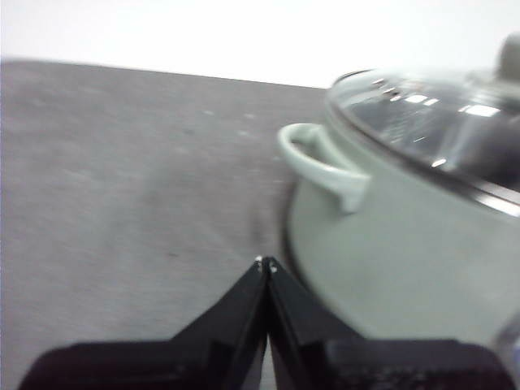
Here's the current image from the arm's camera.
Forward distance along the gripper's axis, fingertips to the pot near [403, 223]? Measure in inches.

2.5 in

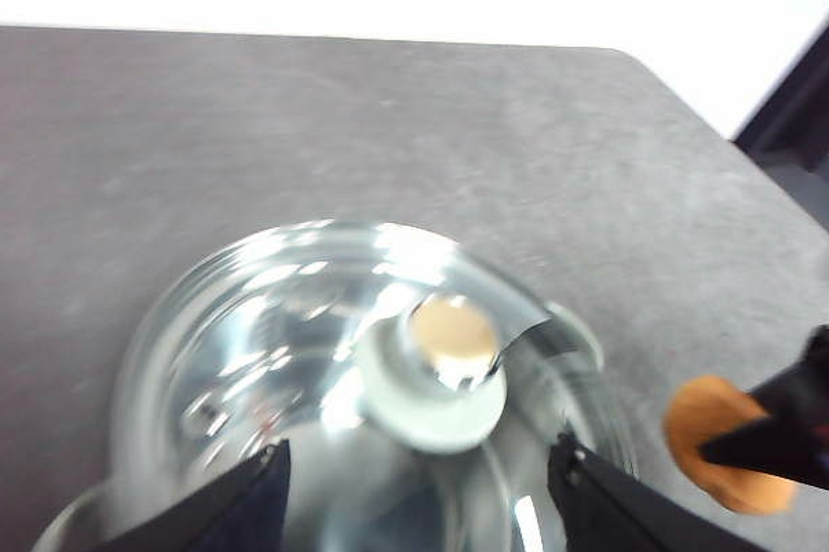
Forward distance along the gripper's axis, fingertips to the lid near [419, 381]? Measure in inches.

4.4 in

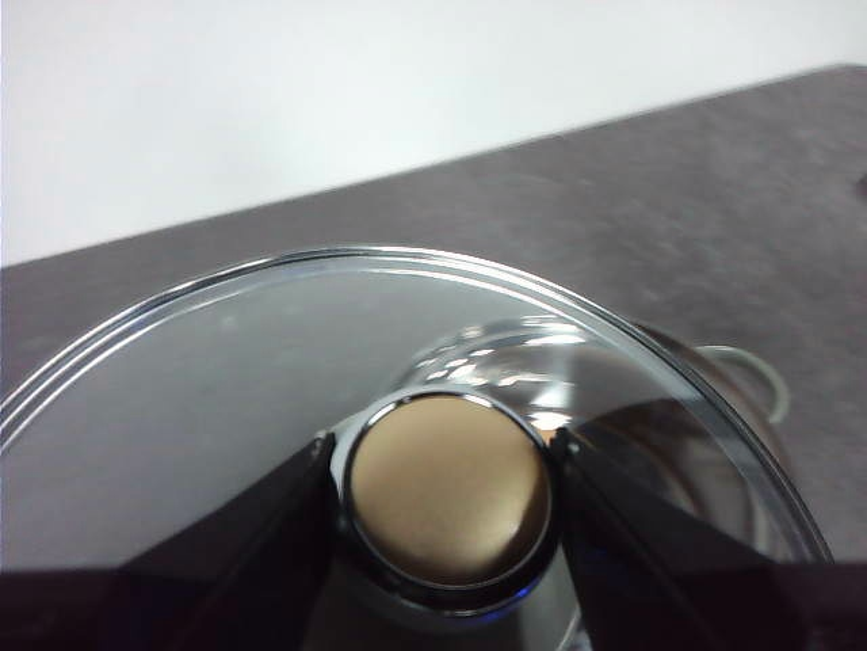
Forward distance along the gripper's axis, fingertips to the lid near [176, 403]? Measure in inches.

1.6 in

